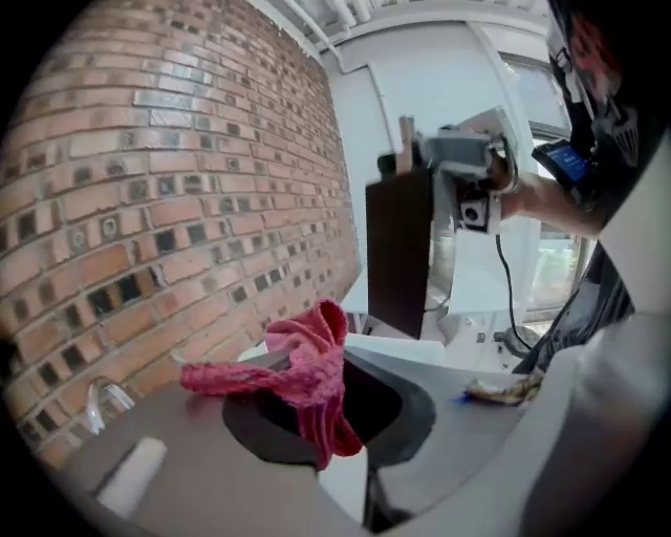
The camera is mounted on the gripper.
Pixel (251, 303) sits 0.43 m from the camera.
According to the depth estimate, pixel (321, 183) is 0.80 m from the camera.
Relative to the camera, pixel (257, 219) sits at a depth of 0.46 m.
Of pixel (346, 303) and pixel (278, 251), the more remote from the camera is pixel (346, 303).
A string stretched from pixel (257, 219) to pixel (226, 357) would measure 0.42 m.
